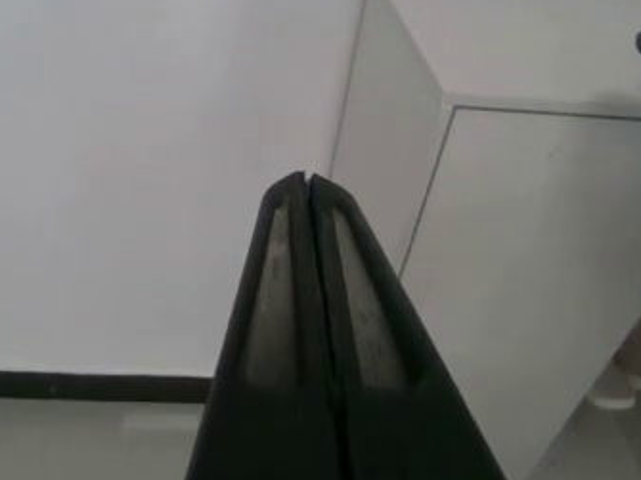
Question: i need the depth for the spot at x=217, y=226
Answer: 631 millimeters.

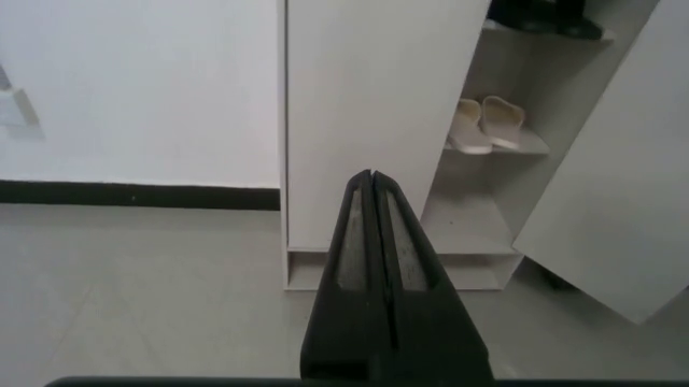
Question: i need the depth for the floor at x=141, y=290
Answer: 557 millimeters.

